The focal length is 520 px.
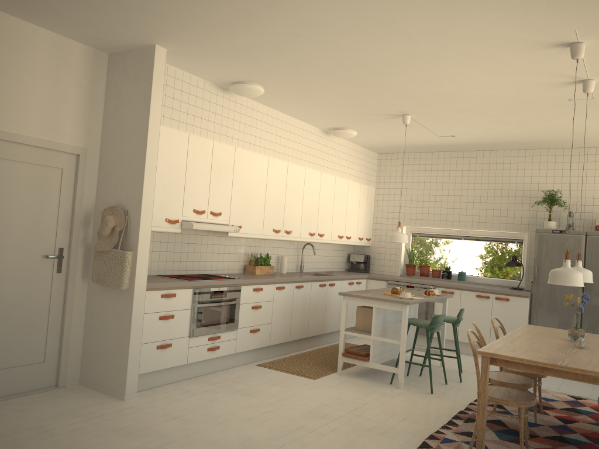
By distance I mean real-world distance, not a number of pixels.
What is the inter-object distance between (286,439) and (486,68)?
326 centimetres

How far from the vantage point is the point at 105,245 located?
169 inches

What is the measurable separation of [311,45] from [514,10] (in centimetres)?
148

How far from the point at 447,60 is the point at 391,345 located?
310 centimetres

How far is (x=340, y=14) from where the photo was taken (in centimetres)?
344

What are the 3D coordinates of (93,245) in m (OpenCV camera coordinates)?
(-1.79, 0.21, 4.51)

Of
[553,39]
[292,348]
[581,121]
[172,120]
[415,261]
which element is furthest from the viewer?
[415,261]

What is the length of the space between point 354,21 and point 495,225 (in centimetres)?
485

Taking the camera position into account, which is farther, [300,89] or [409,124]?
[409,124]

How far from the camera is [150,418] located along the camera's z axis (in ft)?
12.5

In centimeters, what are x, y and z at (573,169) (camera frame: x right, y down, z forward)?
(368, -69, 696)

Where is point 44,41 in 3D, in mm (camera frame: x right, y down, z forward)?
(-2015, -1413, 4094)

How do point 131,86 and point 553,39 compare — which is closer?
point 553,39

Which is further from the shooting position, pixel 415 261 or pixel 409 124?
pixel 415 261

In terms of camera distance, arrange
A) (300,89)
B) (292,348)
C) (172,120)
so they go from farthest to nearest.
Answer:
(292,348), (300,89), (172,120)

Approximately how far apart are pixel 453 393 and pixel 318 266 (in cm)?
311

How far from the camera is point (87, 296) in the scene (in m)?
4.51

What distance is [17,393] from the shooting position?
407 cm

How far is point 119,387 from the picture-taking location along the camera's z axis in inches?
165

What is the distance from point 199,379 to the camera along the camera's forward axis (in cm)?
492

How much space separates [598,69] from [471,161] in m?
3.67

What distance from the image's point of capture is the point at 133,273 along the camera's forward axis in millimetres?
4200

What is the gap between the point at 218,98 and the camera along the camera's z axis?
531 cm
